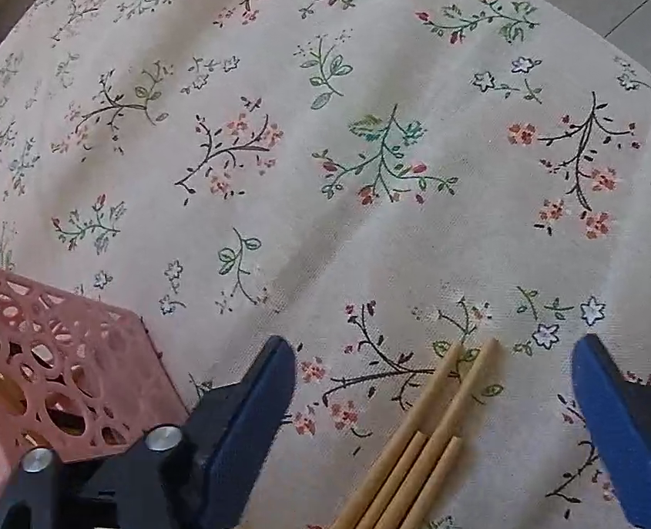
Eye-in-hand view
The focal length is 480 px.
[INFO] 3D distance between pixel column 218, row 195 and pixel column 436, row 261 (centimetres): 9.9
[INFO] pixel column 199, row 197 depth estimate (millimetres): 207
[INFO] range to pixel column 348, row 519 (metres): 0.154
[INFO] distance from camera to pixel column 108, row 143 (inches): 9.2
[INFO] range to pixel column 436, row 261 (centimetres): 16.7
